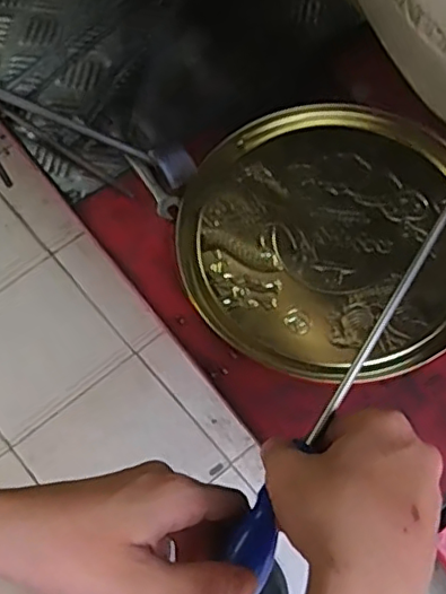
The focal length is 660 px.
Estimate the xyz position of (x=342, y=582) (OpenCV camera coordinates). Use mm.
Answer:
(43, 103, 227)

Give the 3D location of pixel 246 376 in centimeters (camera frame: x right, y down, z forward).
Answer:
(1.9, 6.3, 51.5)

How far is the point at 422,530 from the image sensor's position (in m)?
0.261

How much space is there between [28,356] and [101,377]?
10.4cm

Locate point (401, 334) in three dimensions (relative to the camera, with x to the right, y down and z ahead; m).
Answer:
(0.141, 0.030, 0.515)

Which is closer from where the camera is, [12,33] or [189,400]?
[12,33]

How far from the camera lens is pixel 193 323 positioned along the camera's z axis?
53.4 centimetres

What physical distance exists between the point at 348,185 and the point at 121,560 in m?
0.397

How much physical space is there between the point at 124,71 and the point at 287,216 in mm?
219

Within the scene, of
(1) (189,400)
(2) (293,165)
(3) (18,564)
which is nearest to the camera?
(3) (18,564)

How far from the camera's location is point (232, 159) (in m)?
0.609

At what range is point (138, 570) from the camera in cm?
28.9

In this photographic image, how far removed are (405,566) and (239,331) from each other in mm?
305

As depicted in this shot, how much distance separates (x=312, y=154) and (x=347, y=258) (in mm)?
109

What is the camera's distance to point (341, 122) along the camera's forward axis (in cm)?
61.1

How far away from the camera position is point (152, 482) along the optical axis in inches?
12.43

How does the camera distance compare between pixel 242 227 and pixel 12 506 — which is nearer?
pixel 12 506

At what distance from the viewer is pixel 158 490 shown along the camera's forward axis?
1.024 feet

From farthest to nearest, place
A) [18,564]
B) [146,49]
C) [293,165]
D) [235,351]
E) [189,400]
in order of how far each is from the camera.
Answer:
[189,400] → [146,49] → [293,165] → [235,351] → [18,564]

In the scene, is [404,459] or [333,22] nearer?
[404,459]

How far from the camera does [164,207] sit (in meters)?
0.587

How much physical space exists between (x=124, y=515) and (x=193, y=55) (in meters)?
0.504

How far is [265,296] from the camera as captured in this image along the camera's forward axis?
54.0 centimetres
